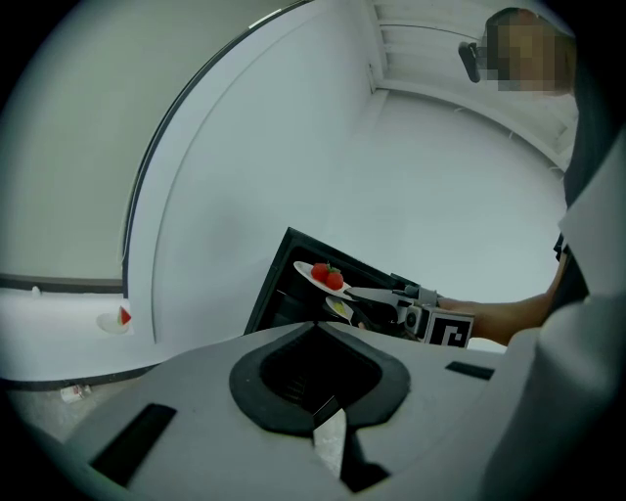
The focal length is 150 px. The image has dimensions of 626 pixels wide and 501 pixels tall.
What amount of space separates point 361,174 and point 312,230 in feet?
1.95

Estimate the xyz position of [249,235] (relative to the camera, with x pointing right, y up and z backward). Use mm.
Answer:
(-319, 72, -706)

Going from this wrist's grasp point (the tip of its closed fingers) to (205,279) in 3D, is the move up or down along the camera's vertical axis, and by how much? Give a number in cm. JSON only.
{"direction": "down", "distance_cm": 8.4}

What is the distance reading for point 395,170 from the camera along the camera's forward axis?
984 mm

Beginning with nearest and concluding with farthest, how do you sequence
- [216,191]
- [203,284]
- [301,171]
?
[216,191] < [203,284] < [301,171]

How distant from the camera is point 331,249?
36.7 cm

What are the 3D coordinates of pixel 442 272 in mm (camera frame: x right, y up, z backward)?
(886, -157, -820)

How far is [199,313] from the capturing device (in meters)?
0.60

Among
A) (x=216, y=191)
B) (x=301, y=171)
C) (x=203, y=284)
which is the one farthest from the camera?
(x=301, y=171)

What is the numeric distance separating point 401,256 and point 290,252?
0.88 meters

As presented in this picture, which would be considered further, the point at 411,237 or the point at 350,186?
the point at 350,186

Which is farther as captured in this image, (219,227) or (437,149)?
(437,149)

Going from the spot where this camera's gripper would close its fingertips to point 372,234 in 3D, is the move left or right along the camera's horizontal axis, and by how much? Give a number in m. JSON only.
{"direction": "right", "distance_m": 0.414}

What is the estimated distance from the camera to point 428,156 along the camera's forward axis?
893 mm

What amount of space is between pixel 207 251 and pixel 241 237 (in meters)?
0.17

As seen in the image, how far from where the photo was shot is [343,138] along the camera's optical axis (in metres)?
1.01

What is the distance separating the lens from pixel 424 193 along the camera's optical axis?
2.959 feet

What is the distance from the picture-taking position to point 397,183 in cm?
97.4

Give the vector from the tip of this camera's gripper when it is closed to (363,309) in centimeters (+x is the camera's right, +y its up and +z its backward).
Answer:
(7.1, -4.2, -10.8)

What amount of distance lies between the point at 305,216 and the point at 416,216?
79.1cm

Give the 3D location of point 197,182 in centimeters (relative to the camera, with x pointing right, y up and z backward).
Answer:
(-41.9, 24.2, -42.4)

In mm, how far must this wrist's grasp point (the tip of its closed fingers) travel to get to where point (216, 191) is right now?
616

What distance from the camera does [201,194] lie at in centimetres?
45.6

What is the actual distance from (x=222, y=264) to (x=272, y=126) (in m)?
0.68

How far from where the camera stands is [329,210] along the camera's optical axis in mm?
1141

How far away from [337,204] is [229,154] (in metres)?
0.82
